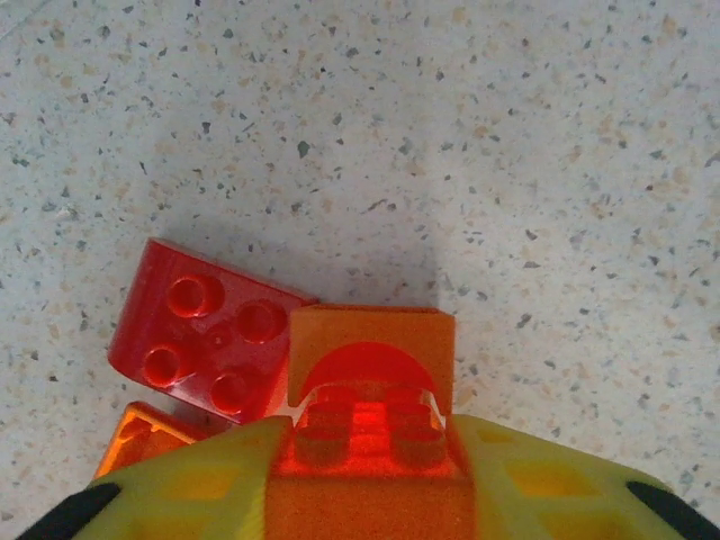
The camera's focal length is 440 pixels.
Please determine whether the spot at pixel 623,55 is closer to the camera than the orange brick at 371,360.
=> no
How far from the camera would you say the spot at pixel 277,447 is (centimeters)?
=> approx. 7.6 cm
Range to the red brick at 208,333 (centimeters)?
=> approx. 9.9 cm
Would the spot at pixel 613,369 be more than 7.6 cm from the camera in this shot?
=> yes
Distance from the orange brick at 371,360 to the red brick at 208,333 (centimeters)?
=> approx. 4.0 cm
